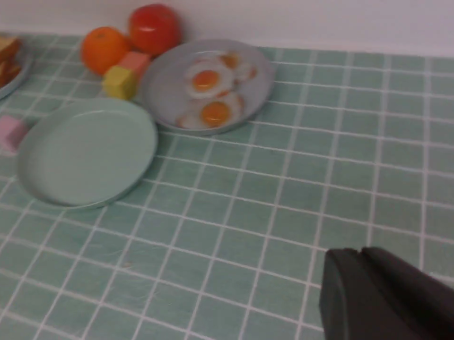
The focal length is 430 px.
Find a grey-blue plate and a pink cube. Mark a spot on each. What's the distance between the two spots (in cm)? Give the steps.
Grey-blue plate: pixel (163, 98), depth ≈ 61.1 cm
Pink cube: pixel (8, 130), depth ≈ 58.4 cm
Offset in the image plane ≈ 21.5 cm
Depth offset = 61.1 - 58.4 = 2.7 cm
Total distance = √(offset in the image plane² + depth offset²) = √(21.5² + 2.7²) = 21.7 cm
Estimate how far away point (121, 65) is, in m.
0.620
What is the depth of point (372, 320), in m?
0.083
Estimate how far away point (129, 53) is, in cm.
63.2
